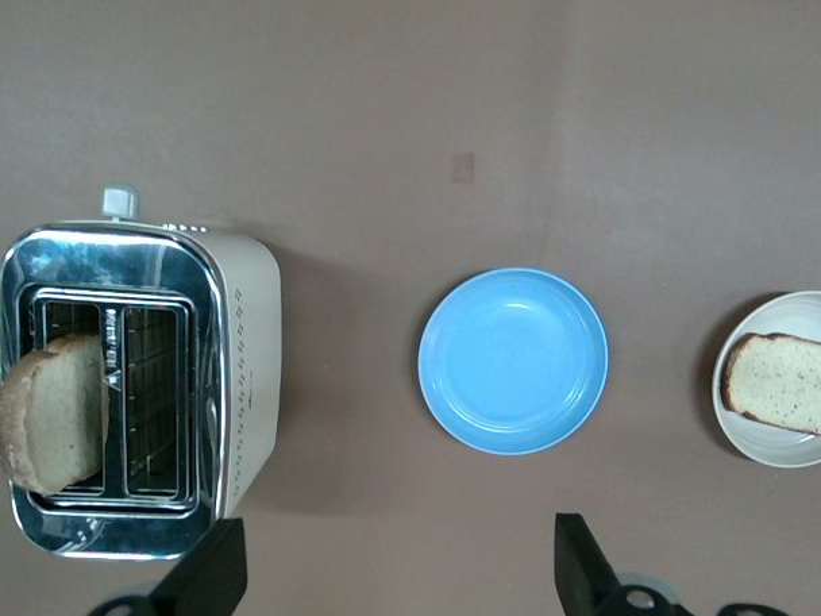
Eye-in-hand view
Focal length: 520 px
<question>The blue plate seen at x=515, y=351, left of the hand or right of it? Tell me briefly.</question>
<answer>The lateral correction needed for the blue plate seen at x=515, y=351 is to the right.</answer>
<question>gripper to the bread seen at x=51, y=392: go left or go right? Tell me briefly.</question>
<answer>From the hand's current position, the bread seen at x=51, y=392 is to the left.</answer>
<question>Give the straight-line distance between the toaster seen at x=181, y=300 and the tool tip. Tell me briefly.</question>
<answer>The distance from the fingertips to the toaster seen at x=181, y=300 is 26.6 cm.</answer>
